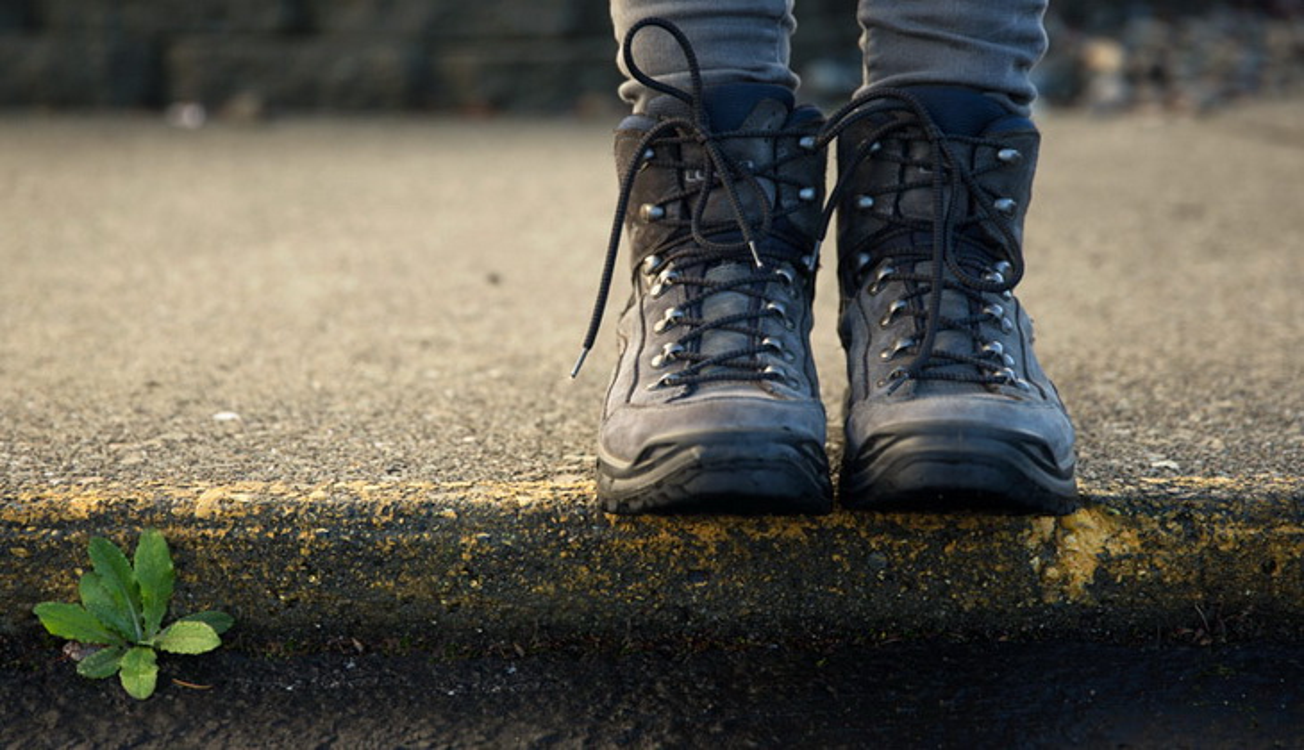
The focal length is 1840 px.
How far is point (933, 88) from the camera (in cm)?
93.5
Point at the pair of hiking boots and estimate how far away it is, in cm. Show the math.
Pixel: (894, 308)
Edge pixels: (622, 200), (1072, 436)
Apparent span = √((1072 - 622)² + (436 - 200)²) = 508 px
True span ≈ 25.4 cm
Distance = focal length × true span / apparent span = 1840 × 25.4 / 508 = 92.0 cm
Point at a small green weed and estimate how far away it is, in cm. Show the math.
Pixel: (131, 615)
Edge pixels: (41, 602), (217, 647)
Apparent span = √((217 - 41)² + (647 - 602)²) = 182 px
True span ≈ 8.8 cm
Distance = focal length × true span / apparent span = 1840 × 8.8 / 182 = 89.0 cm
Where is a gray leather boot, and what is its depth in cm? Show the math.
Pixel: (717, 309)
Edge pixels: (685, 41), (710, 509)
Apparent span = √((710 - 685)² + (509 - 41)²) = 469 px
True span ≈ 23.5 cm
Distance = focal length × true span / apparent span = 1840 × 23.5 / 469 = 92.2 cm
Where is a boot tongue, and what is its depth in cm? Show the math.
Pixel: (717, 206)
Edge pixels: (720, 388), (738, 84)
Apparent span = √((738 - 720)² + (388 - 84)²) = 305 px
True span ≈ 15.3 cm
Distance = focal length × true span / apparent span = 1840 × 15.3 / 305 = 92.3 cm
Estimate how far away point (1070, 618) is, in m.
0.923
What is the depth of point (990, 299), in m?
0.929
